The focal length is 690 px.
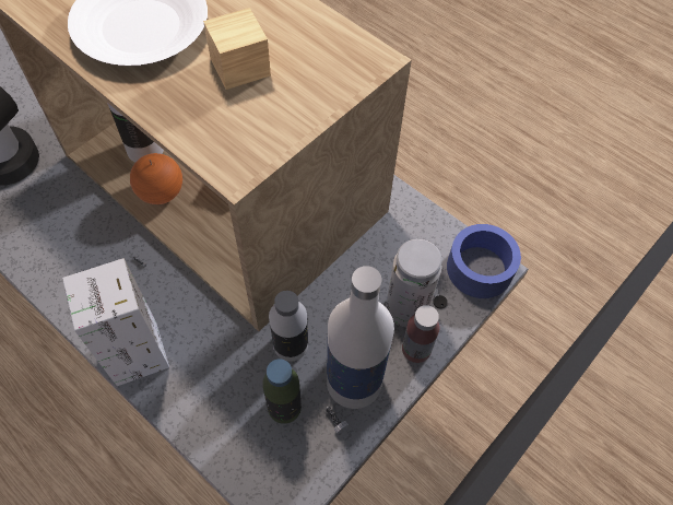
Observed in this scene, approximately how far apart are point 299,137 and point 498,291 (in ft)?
1.37

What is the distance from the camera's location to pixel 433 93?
2332 millimetres

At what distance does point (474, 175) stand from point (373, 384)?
4.660 ft

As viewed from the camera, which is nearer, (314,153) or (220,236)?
(314,153)

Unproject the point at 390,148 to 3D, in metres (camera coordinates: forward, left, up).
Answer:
(0.930, -0.073, 0.141)

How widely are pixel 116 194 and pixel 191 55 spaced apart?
1.168 ft

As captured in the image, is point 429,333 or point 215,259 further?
point 215,259

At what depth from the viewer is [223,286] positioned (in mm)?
1003

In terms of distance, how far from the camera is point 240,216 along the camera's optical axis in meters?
0.73

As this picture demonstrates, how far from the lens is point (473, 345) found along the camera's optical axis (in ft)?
6.14

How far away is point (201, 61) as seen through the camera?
0.80 m

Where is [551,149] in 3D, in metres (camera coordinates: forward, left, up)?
(2.220, -0.692, 0.333)

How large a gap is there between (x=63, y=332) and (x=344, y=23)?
575 mm

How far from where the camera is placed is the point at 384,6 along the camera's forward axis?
8.353ft

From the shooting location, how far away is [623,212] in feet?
6.89

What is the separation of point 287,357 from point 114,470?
3.160 ft

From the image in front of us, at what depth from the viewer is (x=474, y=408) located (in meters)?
1.78

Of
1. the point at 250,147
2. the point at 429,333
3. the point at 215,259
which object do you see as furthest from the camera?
the point at 215,259

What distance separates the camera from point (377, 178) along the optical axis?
37.90 inches

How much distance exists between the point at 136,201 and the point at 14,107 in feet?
0.74

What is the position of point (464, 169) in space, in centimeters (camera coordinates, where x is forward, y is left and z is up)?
(217.2, -40.5, 26.1)

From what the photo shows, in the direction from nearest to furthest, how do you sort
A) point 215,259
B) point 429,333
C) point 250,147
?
point 250,147, point 429,333, point 215,259
